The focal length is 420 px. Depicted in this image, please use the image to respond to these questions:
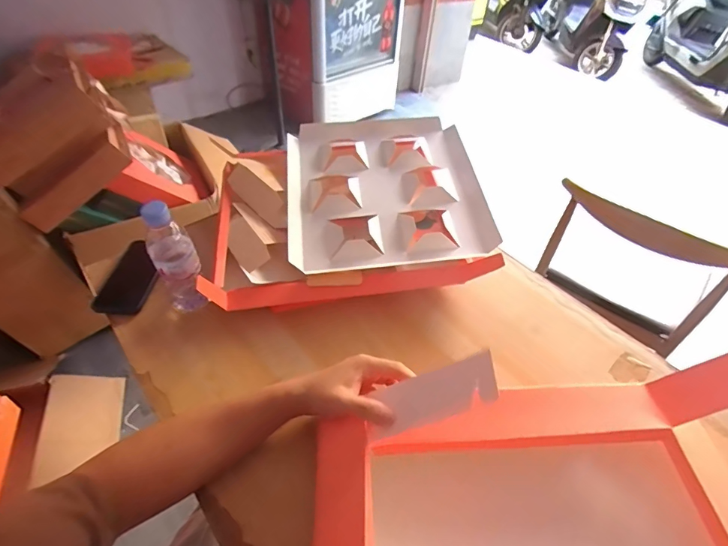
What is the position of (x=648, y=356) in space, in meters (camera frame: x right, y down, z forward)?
(0.412, 0.121, 0.614)

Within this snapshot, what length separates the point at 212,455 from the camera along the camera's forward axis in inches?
18.33

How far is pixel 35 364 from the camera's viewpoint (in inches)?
53.31

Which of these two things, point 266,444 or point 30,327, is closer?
point 266,444

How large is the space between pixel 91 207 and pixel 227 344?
0.857 metres

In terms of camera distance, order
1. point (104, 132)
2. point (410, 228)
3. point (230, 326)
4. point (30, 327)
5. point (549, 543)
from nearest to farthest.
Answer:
1. point (549, 543)
2. point (230, 326)
3. point (410, 228)
4. point (104, 132)
5. point (30, 327)

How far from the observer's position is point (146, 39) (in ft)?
6.754

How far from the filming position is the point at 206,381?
56.7 centimetres

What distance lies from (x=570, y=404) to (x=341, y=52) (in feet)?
7.956

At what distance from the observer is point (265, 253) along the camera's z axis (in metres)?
0.663

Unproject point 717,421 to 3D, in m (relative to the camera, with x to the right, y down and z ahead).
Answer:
(0.457, 0.192, 0.547)

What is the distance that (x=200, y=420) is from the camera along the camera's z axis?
463 mm

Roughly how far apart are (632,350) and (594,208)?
0.476m

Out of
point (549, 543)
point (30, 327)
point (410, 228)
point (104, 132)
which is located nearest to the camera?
point (549, 543)

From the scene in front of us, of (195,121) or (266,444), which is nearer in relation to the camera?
(266,444)

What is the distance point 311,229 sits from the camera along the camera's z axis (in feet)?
2.328

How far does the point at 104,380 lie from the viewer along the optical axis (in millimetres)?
1277

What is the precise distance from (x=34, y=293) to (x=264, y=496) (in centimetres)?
114.9

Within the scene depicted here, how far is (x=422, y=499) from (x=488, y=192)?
2.128 metres

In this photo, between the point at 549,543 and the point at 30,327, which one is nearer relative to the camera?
the point at 549,543

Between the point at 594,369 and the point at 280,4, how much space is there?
95.65 inches

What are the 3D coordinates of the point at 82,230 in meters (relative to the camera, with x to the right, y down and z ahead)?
(-0.790, -0.119, 1.185)

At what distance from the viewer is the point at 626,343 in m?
0.624
